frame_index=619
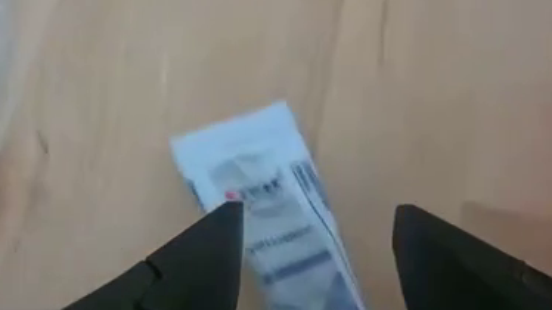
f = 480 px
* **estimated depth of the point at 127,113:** 14.5 cm
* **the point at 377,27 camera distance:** 15.5 cm
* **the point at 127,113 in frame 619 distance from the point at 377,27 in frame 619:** 8.4 cm
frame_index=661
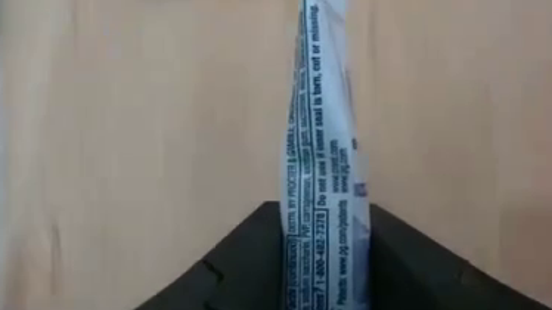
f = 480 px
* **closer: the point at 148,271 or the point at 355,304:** the point at 355,304
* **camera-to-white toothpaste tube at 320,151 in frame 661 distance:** 8.9 cm
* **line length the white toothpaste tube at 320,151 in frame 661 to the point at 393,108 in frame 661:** 6.1 cm
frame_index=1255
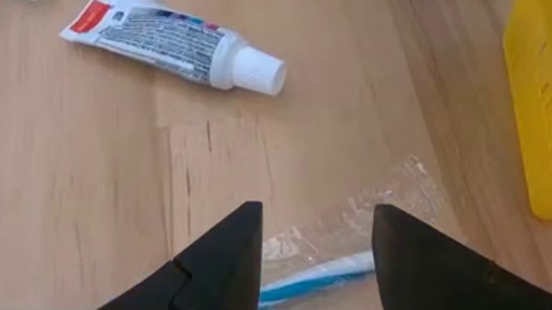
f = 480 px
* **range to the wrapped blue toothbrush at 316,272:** 16.7 cm
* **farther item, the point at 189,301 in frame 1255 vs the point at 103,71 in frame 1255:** the point at 103,71 in frame 1255
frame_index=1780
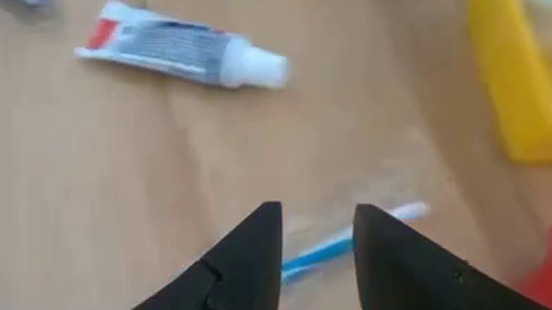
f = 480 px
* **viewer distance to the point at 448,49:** 24.1 cm
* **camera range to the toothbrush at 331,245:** 19.0 cm
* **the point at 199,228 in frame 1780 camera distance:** 20.1 cm
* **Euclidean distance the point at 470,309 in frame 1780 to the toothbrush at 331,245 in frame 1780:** 13.0 cm
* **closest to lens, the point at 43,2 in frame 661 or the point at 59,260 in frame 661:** the point at 59,260 in frame 661
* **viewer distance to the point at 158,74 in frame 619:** 14.8 cm
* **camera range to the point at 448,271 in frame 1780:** 7.3 cm
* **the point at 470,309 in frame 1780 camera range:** 6.2 cm
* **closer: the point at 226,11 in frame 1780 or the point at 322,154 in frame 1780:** the point at 322,154 in frame 1780
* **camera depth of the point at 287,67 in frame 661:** 15.1 cm
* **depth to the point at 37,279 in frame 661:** 14.1 cm
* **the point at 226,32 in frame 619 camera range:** 15.3 cm
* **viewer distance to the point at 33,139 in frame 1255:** 19.6 cm
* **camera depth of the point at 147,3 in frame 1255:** 21.3 cm
